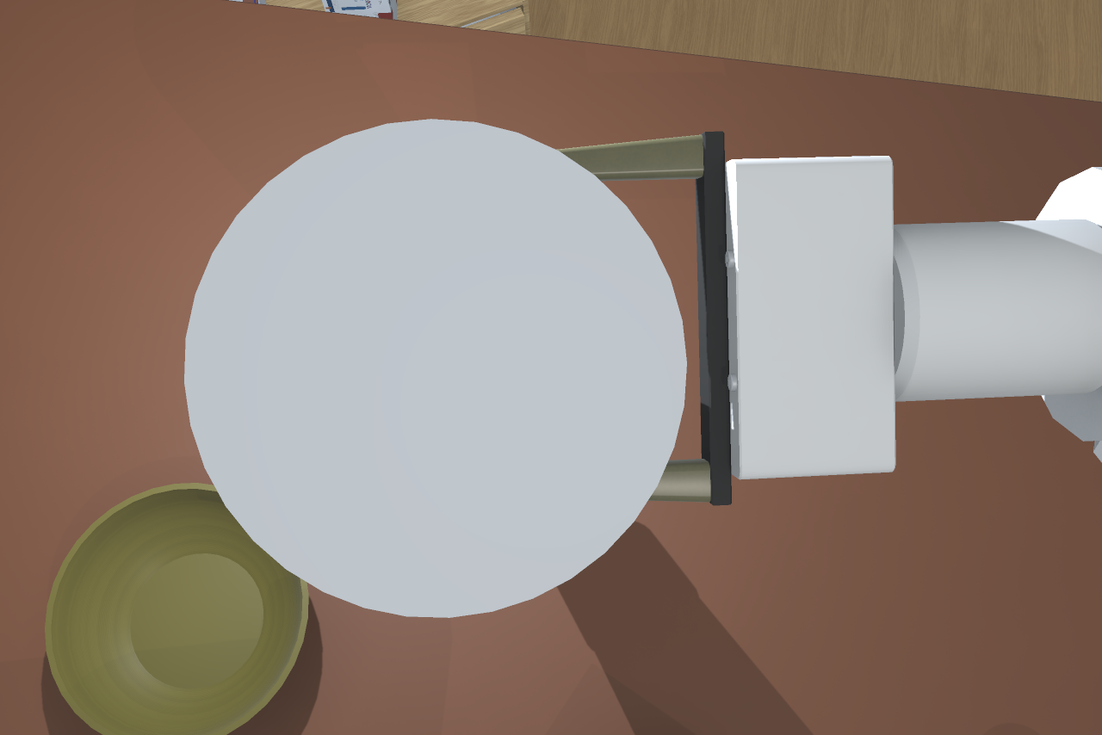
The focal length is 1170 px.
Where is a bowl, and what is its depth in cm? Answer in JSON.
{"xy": [172, 618], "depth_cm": 58.8}
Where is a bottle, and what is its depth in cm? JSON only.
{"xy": [435, 368], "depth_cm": 17.7}
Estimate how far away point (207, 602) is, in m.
0.59
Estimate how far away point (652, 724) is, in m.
0.57
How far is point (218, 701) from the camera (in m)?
0.57
